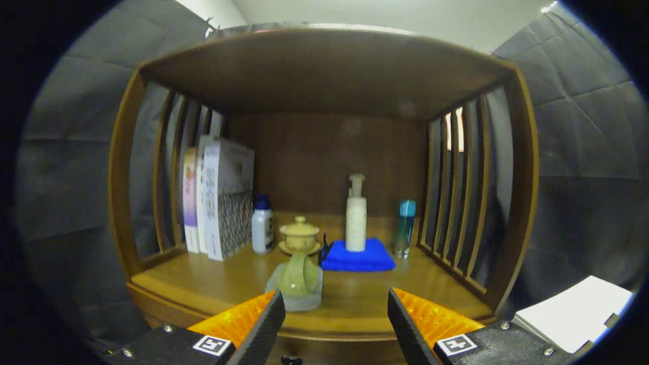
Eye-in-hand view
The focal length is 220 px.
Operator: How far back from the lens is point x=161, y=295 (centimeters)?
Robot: That's 20.6 centimeters.
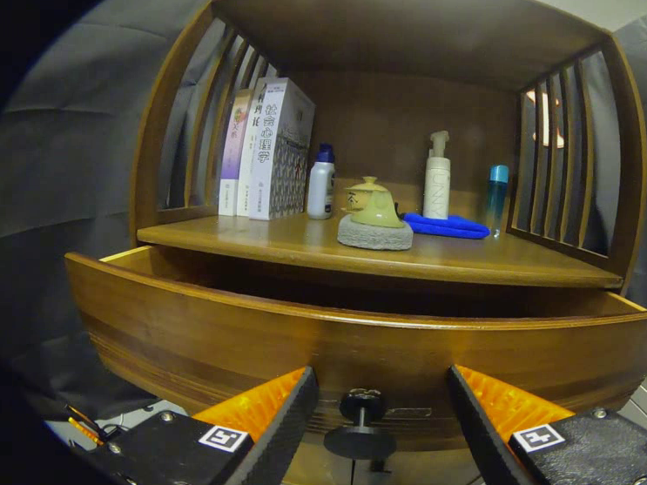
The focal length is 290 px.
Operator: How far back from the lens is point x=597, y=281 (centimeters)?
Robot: That's 18.1 centimeters.
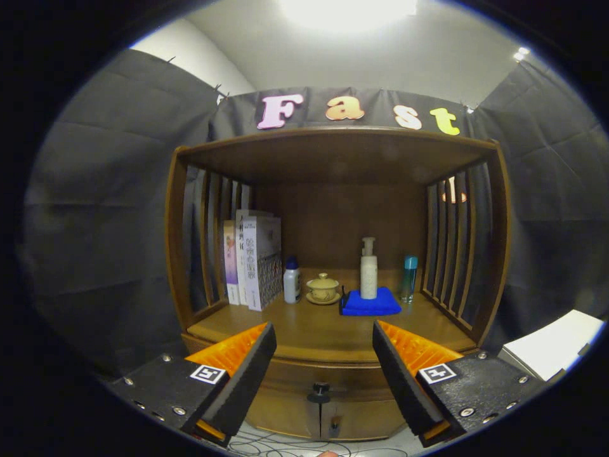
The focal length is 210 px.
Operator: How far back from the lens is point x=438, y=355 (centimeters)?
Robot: That's 7.2 centimeters.
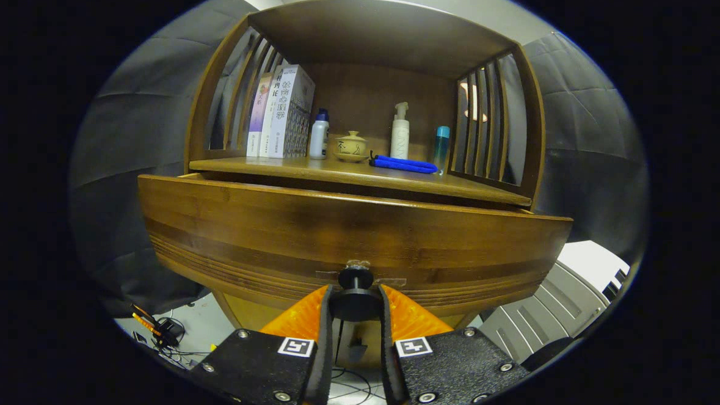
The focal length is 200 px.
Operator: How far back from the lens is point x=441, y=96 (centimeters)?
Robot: That's 49.5 centimeters.
